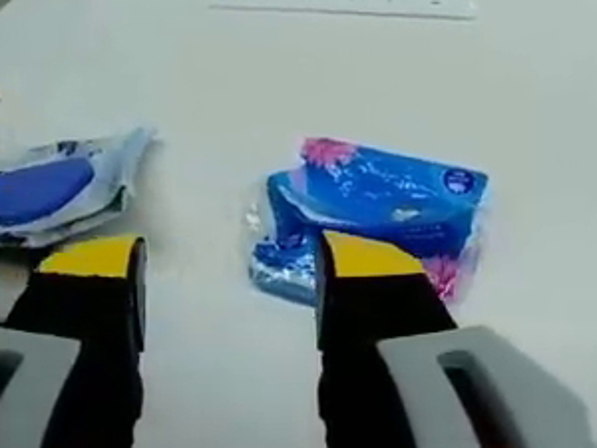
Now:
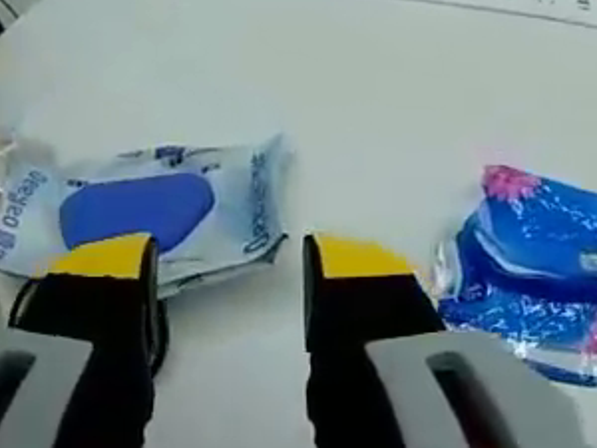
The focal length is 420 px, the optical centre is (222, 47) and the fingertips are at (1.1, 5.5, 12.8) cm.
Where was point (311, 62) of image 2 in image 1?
[182, 67]
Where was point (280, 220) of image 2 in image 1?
[129, 182]
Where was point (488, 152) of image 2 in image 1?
[315, 128]
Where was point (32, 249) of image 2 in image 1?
out of view
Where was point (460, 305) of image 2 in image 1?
[280, 251]
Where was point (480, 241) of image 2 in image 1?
[284, 195]
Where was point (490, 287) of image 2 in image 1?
[306, 237]
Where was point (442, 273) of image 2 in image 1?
[256, 222]
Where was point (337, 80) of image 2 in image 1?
[200, 80]
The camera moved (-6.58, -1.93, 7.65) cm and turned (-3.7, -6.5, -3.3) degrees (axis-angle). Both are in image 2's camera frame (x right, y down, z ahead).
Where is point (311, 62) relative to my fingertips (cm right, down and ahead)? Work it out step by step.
Same point in image 1: (182, 67)
Lens distortion: small
With the camera's turn undone = (182, 67) rotated by (3.7, 6.5, 3.3) degrees = (229, 39)
Disparity in x = 229 - 311 = -82 px
Pixels from centre = 229 - 222 = 7 px
Depth = (focal length * move right - pixels from centre * move ahead) / disparity = (420 * (-6.58) - 7 * 7.65) / (-82) = (-2763.6 - 53.55) / (-82) = -2817.15 / (-82) = 34.4 cm
Right of the camera = (x - centre x) * depth / focal length = (311 - 222) * 34.4 / 420 = 7.3 cm
Down from the camera = (y - centre y) * depth / focal length = (62 - 47) * 34.4 / 420 = 1.2 cm
Offset = (right, down, depth) - fingertips = (7.3, 1.2, 34.4) - (1.1, 5.5, 12.8) = (6.2, -4.3, 21.6) cm
Is that point where the fingertips would close? no
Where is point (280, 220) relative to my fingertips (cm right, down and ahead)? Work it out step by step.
Same point in image 1: (129, 182)
Lens distortion: too large to triangulate
Depth ~ 18.5 cm
Right of the camera ~ 2.7 cm
Down from the camera ~ 8.1 cm
Offset = (right, down, depth) - fingertips = (2.7, 8.1, 18.5) - (1.1, 5.5, 12.8) = (1.6, 2.6, 5.7) cm
Is that point where the fingertips would close? no
